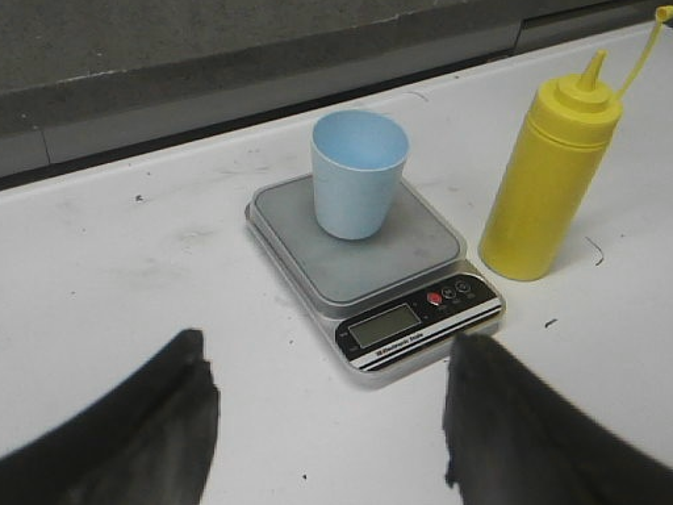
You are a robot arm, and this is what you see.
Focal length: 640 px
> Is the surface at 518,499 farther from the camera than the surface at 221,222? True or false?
false
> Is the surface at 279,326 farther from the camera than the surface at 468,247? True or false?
false
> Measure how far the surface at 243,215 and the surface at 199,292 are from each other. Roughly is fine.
98 mm
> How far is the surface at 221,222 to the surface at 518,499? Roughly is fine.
504 mm
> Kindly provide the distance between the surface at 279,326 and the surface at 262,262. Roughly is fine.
69 mm
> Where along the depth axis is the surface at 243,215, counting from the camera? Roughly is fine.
583 mm
